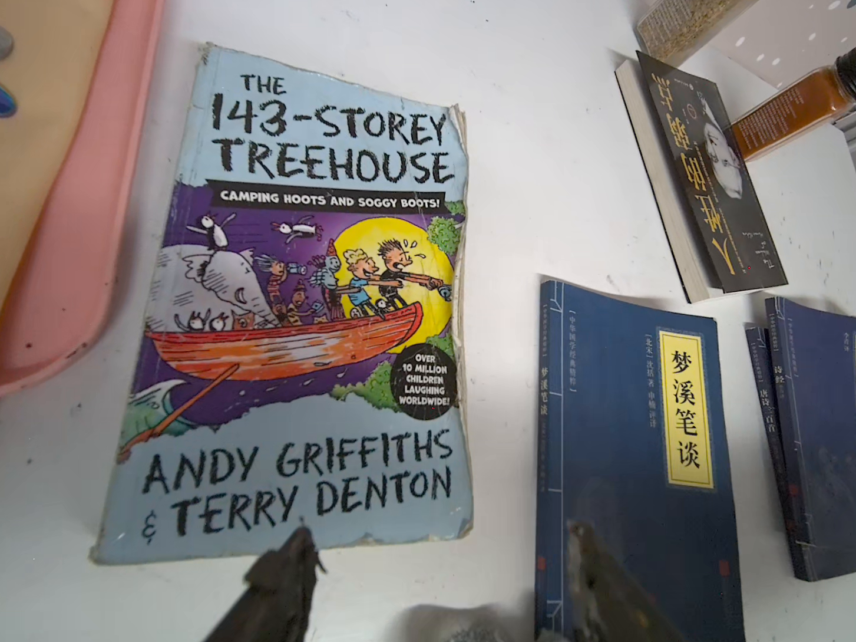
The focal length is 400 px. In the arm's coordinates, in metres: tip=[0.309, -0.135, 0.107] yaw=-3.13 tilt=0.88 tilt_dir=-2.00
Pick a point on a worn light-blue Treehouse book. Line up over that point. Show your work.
Worn light-blue Treehouse book: pixel (314, 306)
Where the gripper would land: (346, 504)
Offset right in the image: about -0.020 m
Offset up in the image: about 0.079 m
Image right, in the arm's axes = (cos(yaw), sin(yaw)) = (cos(-3.13), sin(-3.13)) = (-1.000, -0.012)
Image up, in the arm's axes = (-sin(yaw), cos(yaw)) = (0.012, -1.000)
Move = offset right * image right + offset up * image up = -0.020 * (-1.000, -0.012) + 0.079 * (0.012, -1.000) = (0.021, -0.079) m
New position = tip + move = (0.309, -0.135) + (0.021, -0.079) = (0.330, -0.214) m
Length of the move = sqrt(0.021^2 + (-0.079)^2) = 0.082 m
Already lined up (within 0.02 m)? 0.082 >= 0.02, so no
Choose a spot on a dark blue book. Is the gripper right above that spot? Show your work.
Dark blue book: pixel (633, 447)
Where the gripper would land: (346, 504)
Offset right in the image: about 0.180 m
Offset up in the image: about 0.021 m
Image right, in the arm's axes = (cos(yaw), sin(yaw)) = (cos(-3.13), sin(-3.13)) = (-1.000, -0.012)
Image up, in the arm's axes = (-sin(yaw), cos(yaw)) = (0.012, -1.000)
Move = offset right * image right + offset up * image up = 0.180 * (-1.000, -0.012) + 0.021 * (0.012, -1.000) = (-0.180, -0.023) m
New position = tip + move = (0.309, -0.135) + (-0.180, -0.023) = (0.129, -0.158) m
Length of the move = sqrt((-0.180)^2 + (-0.023)^2) = 0.181 m
Lined up (within 0.02 m)? 0.181 >= 0.02, so no
